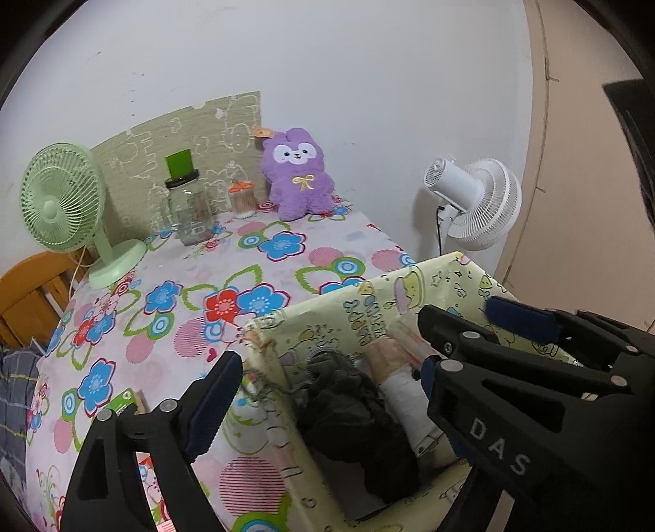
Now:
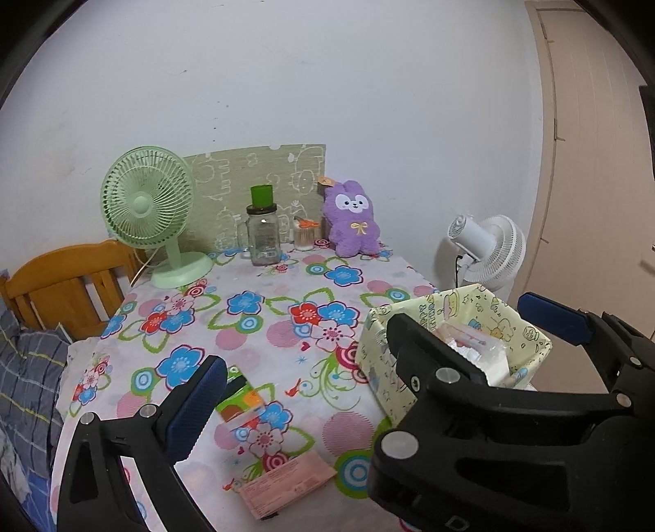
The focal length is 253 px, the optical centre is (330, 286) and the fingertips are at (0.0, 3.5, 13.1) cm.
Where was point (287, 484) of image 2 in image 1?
out of view
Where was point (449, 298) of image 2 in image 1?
[405, 282]
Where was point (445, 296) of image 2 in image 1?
[396, 281]
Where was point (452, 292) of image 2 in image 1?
[410, 272]
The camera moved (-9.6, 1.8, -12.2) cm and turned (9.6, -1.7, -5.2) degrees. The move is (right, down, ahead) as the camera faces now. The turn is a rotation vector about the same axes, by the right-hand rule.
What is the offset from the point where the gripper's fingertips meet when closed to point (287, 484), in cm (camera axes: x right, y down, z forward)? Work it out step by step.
Same point in image 1: out of view, so can't triangulate
Depth ≈ 18.1 cm
Right of the camera ≈ -4.0 cm
Down from the camera ≈ 18.7 cm
From the fingertips = (right, down, depth) - fingertips = (-4.0, 18.7, 18.1) - (0.0, 3.5, 13.1) = (-4.0, 15.2, 5.0) cm
Between the fingers? no
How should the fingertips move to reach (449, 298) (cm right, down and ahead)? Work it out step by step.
Same point in image 1: (405, 282)
Lens distortion: too large to triangulate
Depth ≈ 30.8 cm
Right of the camera ≈ 15.8 cm
Down from the camera ≈ 1.6 cm
From the fingertips = (right, down, depth) - fingertips = (15.8, 1.6, 30.8) - (0.0, 3.5, 13.1) = (15.8, -1.9, 17.7) cm
Between the fingers? no
